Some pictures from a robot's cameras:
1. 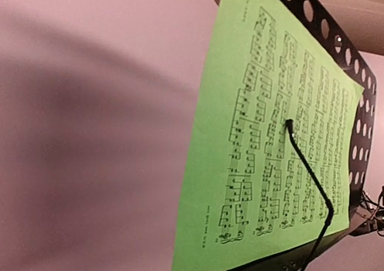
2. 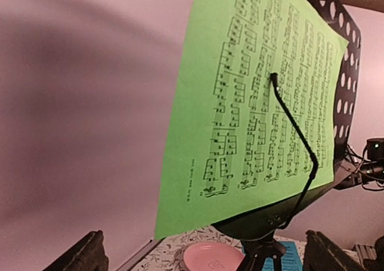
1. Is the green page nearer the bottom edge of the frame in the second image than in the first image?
no
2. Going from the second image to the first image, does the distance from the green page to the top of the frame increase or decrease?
increase
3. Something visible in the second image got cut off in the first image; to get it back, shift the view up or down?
down
